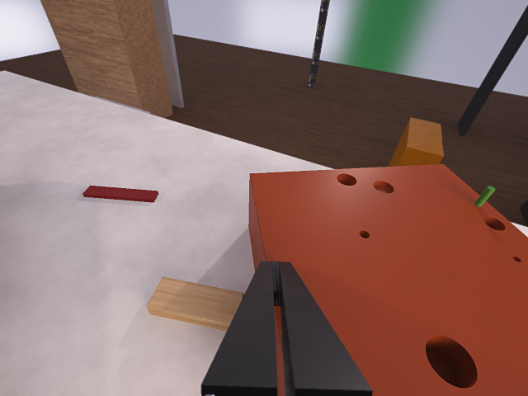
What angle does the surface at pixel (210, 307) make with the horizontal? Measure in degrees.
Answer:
0°.
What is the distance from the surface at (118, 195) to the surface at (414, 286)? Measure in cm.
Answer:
30 centimetres.
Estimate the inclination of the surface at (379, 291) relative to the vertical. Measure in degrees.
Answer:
90°.
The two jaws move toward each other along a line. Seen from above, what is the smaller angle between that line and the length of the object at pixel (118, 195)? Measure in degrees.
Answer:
2°.
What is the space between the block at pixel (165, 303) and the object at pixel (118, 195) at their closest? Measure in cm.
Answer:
11 centimetres.
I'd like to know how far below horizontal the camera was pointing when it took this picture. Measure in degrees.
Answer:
42°.
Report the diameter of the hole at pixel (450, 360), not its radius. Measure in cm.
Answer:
2 centimetres.
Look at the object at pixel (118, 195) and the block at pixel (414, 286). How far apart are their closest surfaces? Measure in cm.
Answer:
11 centimetres.
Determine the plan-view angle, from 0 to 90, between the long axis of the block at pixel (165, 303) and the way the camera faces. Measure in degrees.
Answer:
82°.
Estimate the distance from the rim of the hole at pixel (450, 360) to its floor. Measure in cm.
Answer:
2 centimetres.
